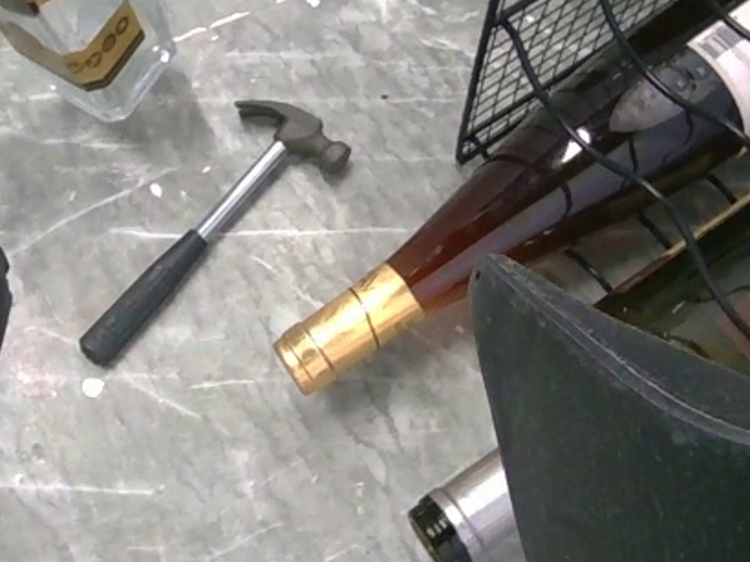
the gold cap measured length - 62 millimeters
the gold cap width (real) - 27 millimeters
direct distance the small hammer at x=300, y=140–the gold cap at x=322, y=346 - 119 millimeters
